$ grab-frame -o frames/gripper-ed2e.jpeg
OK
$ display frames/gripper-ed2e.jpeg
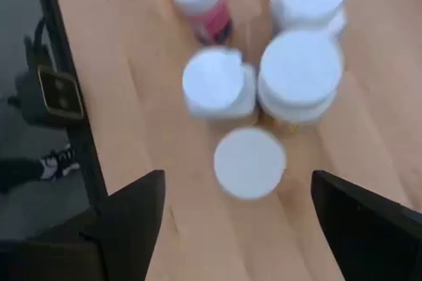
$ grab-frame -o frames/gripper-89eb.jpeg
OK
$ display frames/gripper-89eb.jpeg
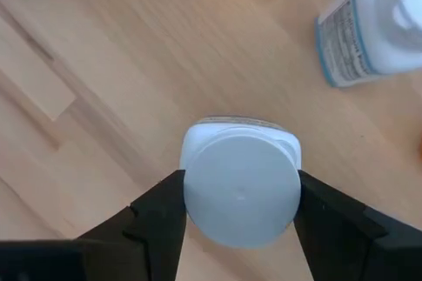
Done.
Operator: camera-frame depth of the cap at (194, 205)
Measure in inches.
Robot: 3.7in
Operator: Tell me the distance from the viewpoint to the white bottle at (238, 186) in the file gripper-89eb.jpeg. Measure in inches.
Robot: 3.6in
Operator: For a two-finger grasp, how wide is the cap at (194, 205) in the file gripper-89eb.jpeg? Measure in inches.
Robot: 1.5in
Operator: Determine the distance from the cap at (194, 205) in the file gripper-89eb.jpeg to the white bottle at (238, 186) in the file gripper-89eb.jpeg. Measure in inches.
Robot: 0.6in
